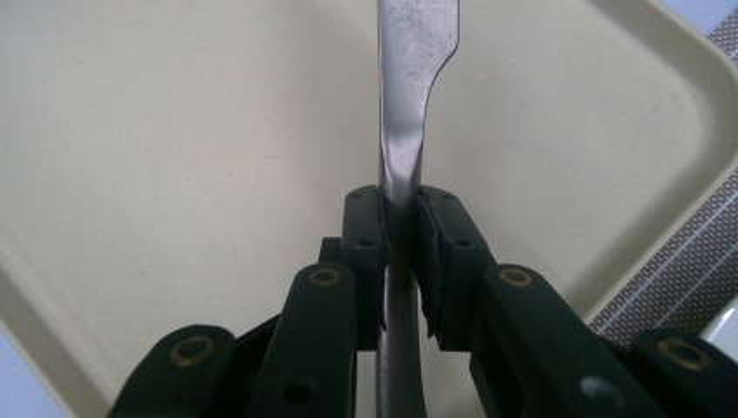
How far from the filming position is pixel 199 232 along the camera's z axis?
0.509ft

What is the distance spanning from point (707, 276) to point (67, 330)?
0.253 metres

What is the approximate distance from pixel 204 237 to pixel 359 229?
0.104 metres

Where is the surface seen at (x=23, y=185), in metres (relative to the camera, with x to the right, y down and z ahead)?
(-0.149, -0.010, 0.162)

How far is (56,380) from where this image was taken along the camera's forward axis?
146 mm

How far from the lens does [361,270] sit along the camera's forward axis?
2.73 inches

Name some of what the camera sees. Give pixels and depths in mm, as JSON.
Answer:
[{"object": "knife", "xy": [409, 105], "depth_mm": 100}, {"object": "tray", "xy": [174, 131], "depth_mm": 161}]

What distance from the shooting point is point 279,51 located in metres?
0.163

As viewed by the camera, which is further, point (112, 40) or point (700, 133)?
point (112, 40)

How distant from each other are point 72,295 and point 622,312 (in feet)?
0.719

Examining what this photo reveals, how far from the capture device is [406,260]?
0.086m

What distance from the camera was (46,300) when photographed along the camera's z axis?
0.155m

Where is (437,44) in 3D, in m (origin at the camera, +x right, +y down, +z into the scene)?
(0.018, -0.043, 0.099)

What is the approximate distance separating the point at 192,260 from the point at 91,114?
0.081 metres

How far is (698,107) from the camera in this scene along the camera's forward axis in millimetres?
146

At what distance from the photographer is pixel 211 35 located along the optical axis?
0.166 m
